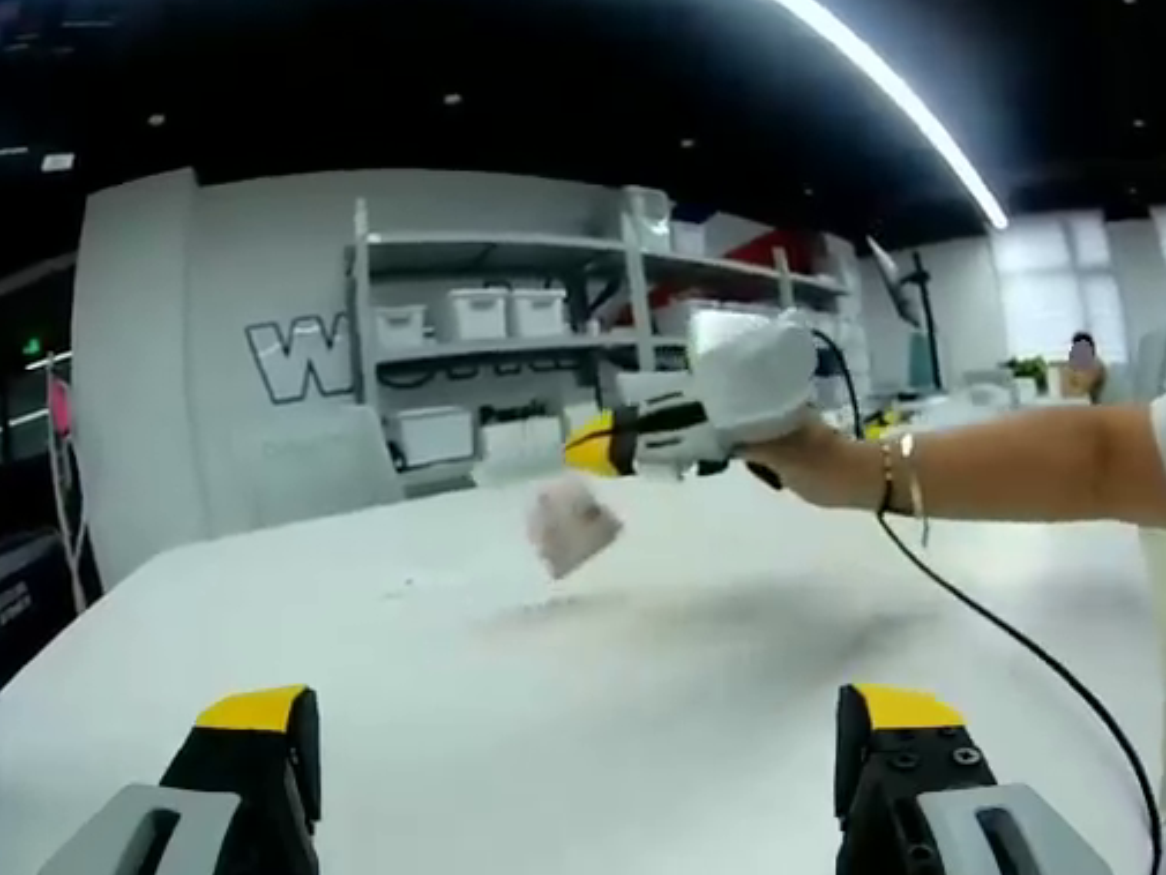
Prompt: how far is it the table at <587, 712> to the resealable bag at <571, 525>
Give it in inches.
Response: 6.5 in

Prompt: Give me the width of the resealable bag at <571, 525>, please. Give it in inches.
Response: 2.5 in

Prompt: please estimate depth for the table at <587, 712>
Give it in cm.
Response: 25.6 cm

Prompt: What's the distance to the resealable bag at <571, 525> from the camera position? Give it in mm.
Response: 390 mm

